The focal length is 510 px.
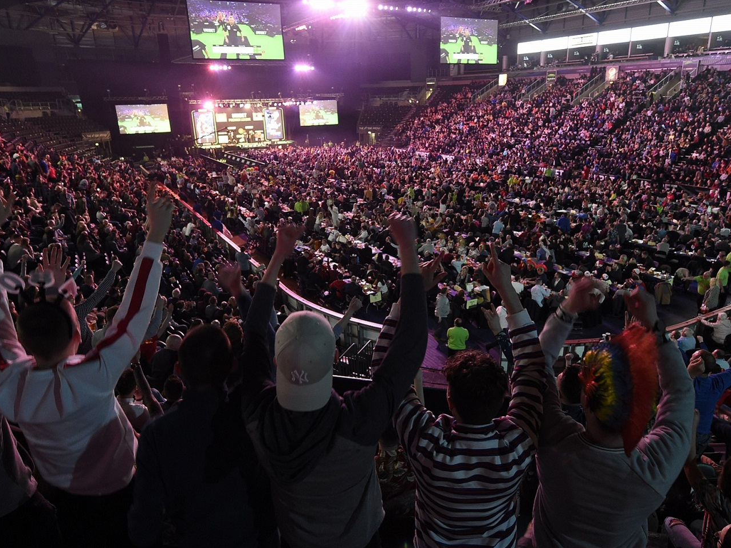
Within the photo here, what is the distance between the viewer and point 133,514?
5.11 feet

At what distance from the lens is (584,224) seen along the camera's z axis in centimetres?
1295

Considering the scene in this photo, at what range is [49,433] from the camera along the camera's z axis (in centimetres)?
169

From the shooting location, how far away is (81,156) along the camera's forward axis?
85.9 ft

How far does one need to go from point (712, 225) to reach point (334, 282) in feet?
31.5

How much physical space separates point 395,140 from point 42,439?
36.7 meters

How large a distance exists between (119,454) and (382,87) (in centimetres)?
4099

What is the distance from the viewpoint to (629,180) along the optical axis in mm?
18000

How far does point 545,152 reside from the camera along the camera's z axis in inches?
956

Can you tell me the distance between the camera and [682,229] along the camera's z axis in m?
12.3

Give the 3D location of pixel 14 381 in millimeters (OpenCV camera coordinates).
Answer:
(-1062, 329, 1650)

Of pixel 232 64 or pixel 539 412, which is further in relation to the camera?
pixel 232 64

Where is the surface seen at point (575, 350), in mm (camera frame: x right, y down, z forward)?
(2849, 1029, 6692)

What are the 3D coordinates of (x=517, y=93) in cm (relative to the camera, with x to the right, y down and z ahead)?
(1011, -1194, 3326)

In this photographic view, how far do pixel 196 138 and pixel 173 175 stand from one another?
45.3 feet

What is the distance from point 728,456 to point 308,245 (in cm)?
1092

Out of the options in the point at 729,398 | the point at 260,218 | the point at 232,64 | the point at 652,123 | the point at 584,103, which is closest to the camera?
the point at 729,398

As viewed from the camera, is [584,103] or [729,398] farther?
[584,103]

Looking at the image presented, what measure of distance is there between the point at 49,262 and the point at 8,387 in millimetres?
885

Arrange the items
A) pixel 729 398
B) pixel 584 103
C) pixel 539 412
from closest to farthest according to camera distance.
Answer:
pixel 539 412
pixel 729 398
pixel 584 103

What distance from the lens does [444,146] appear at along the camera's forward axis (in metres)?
31.3

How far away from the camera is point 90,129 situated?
30985mm

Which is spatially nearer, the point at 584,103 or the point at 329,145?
the point at 584,103
